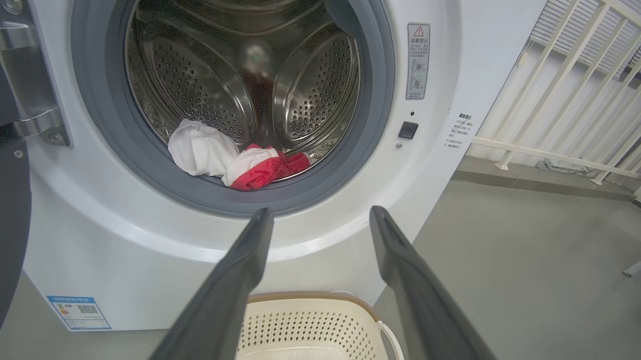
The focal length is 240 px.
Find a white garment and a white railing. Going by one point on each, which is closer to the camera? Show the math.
White garment: at (203, 151), depth: about 36.1 cm
White railing: at (568, 121), depth: about 144.9 cm
Comparison: 36.1 < 144.9
Answer: white garment
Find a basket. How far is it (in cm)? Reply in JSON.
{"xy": [310, 325], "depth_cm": 50.1}
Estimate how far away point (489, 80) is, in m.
0.289
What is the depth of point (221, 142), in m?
0.384
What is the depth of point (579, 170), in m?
1.716
